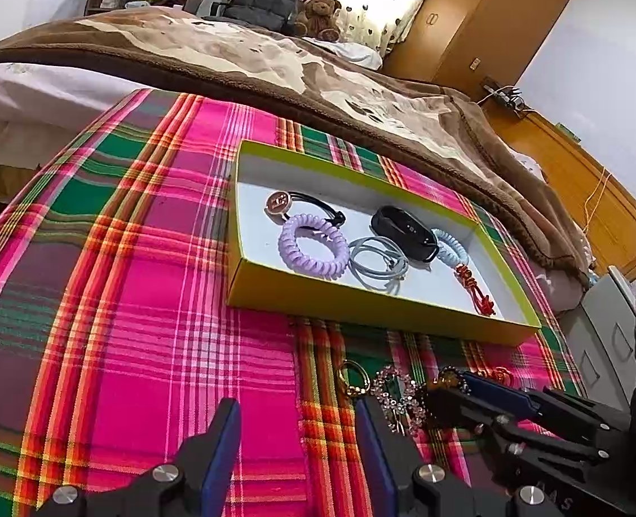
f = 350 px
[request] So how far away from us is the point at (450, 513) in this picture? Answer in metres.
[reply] 0.056 m
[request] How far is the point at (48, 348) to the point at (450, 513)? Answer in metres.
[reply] 0.165 m
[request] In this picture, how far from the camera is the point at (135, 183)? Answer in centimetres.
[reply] 22.3 cm
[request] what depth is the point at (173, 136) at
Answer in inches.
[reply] 11.5 in
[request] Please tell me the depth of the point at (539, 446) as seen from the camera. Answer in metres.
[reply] 0.118 m
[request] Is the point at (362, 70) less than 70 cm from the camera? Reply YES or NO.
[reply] NO
